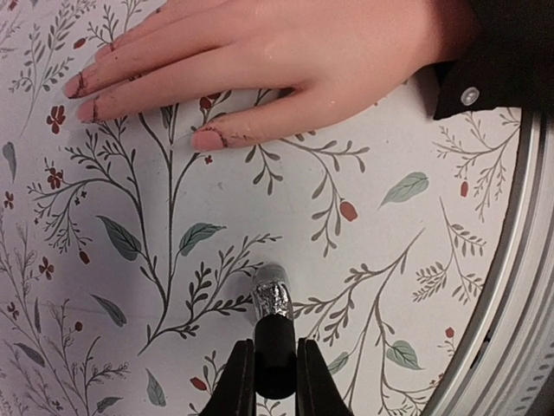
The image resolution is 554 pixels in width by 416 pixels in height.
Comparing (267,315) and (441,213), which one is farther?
(441,213)

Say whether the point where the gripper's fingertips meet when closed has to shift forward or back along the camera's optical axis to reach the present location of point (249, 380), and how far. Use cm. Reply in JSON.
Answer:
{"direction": "back", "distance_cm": 2.4}

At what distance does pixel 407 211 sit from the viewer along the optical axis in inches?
5.57

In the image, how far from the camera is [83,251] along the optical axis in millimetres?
144

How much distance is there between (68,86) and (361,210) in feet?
0.508

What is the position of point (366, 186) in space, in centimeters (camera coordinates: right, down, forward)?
(4.5, -0.8, 14.0)

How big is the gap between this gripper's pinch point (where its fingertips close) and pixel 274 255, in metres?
0.056

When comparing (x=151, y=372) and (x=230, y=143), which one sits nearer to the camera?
(x=230, y=143)

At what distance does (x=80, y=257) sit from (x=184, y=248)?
6.8cm

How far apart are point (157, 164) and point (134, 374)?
132 mm

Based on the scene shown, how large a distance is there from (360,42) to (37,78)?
0.624 ft

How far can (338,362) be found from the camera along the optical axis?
0.487 ft

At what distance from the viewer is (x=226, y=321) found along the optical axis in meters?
0.146

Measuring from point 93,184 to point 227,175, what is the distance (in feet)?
0.250

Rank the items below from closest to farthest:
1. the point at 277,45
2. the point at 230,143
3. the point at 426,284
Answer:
the point at 277,45, the point at 230,143, the point at 426,284

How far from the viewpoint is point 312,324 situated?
14.6 cm

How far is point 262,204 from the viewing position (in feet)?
0.464

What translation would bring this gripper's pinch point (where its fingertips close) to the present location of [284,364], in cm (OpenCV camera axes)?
(0.3, -0.2, -1.2)

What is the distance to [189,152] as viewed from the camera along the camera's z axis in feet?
0.457

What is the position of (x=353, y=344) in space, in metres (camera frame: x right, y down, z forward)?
(0.044, 0.078, 0.148)

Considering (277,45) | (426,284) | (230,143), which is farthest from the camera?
(426,284)

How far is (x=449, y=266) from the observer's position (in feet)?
0.472

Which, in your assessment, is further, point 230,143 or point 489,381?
point 489,381

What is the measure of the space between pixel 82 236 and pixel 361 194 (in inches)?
6.05

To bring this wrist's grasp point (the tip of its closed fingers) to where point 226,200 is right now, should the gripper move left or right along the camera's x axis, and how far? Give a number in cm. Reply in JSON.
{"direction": "left", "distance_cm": 2.4}

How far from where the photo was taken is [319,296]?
0.145 m

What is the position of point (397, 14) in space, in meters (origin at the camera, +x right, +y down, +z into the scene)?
(0.052, -0.080, 0.100)
